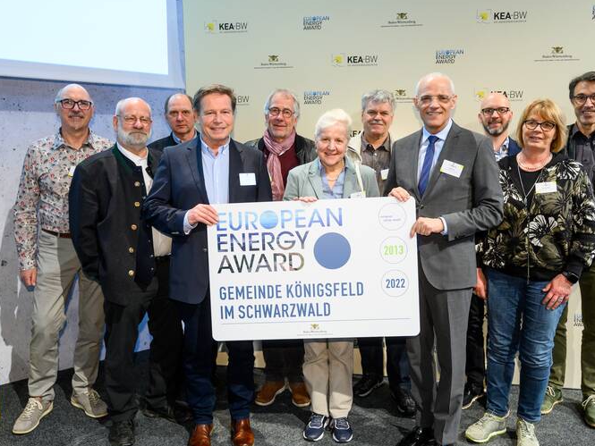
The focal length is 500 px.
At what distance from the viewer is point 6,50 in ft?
11.2

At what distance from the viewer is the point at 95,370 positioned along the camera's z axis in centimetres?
334

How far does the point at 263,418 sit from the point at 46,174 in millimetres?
2039

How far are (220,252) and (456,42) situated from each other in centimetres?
241

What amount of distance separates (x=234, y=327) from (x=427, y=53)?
248 cm

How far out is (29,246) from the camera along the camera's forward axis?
3.20 m

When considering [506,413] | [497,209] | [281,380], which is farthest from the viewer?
[281,380]

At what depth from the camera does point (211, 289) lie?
250 centimetres

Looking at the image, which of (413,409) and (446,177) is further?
(413,409)

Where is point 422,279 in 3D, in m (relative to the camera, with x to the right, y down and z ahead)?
(0.64, 0.29, 2.49)

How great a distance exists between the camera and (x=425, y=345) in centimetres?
258

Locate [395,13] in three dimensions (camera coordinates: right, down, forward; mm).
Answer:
(728, -1545, 3673)

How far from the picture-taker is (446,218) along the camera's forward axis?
2310mm

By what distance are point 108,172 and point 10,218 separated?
1.44m

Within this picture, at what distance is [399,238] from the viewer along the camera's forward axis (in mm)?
2408

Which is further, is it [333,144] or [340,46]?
[340,46]

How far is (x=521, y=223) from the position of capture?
2526 mm

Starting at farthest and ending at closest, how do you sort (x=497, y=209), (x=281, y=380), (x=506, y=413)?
(x=281, y=380)
(x=506, y=413)
(x=497, y=209)

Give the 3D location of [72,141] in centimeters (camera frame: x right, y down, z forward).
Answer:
(-143, -52, 320)

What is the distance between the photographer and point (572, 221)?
2.49 m

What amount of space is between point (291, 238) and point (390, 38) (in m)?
2.03

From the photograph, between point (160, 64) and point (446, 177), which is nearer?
point (446, 177)

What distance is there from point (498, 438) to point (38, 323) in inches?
114
